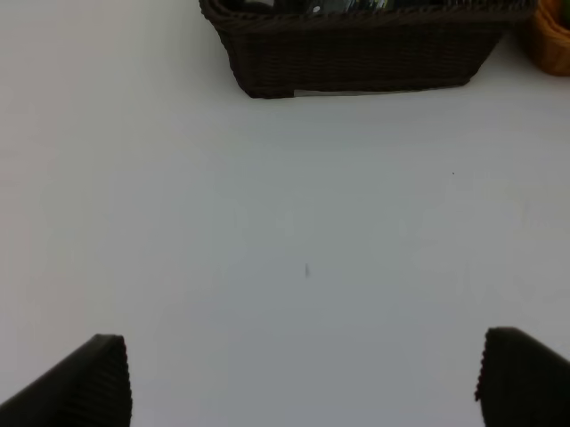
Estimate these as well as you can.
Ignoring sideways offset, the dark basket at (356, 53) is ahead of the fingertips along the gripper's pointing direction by 42 centimetres.
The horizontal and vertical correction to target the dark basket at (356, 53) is 6 centimetres to the right and 2 centimetres up.
